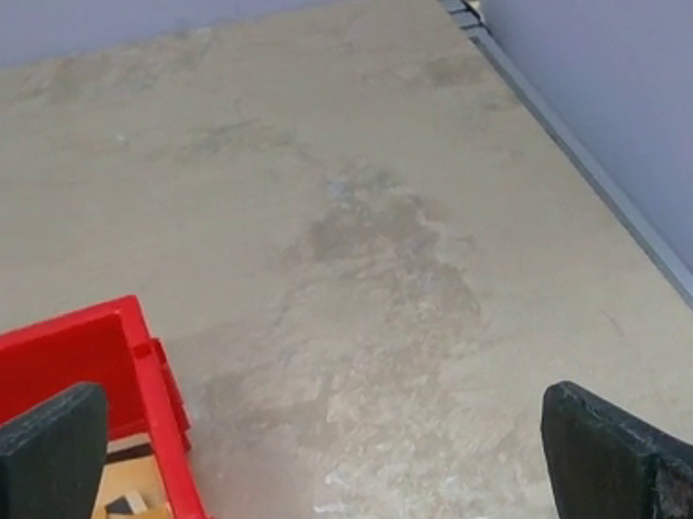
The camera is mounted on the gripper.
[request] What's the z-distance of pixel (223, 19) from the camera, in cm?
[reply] 65.6
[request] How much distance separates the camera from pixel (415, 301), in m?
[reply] 0.411
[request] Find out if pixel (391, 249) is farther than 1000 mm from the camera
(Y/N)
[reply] N
